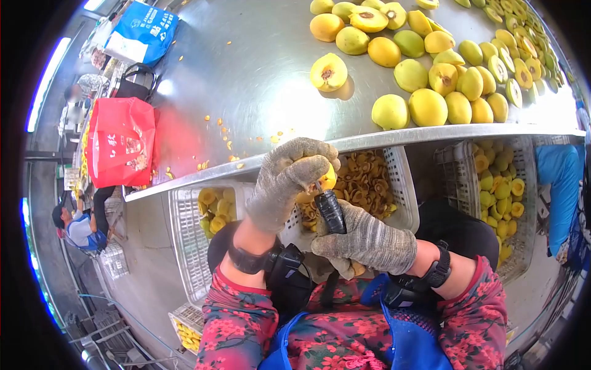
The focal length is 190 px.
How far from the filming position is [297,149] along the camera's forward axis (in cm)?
20.2

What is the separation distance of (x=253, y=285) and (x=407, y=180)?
38.1 centimetres

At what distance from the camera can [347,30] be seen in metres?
0.251

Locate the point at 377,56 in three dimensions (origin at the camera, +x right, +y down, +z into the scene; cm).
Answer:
(11.8, -22.8, 25.8)

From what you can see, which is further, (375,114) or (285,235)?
(285,235)

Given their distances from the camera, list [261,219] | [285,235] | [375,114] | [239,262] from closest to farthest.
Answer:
[261,219], [239,262], [375,114], [285,235]

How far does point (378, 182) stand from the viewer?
568mm

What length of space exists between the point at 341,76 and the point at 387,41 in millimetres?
123

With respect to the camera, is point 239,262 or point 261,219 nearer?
point 261,219

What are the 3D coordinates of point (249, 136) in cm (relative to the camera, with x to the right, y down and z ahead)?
(-11.6, -9.4, 33.7)

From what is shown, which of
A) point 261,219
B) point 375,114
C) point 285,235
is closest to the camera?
point 261,219

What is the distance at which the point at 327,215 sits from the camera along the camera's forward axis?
21.2 cm

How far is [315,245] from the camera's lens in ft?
0.667

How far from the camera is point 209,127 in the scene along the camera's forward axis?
0.363 meters

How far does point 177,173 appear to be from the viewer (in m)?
0.389

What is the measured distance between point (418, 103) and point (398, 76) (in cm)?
6.6

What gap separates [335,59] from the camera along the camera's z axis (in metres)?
0.258

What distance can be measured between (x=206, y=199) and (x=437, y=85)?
0.785 m

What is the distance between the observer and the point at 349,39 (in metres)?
0.255

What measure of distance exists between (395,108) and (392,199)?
1.316 feet

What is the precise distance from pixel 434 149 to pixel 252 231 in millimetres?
711

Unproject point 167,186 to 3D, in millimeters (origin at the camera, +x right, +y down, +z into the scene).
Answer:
(-318, -1, 335)
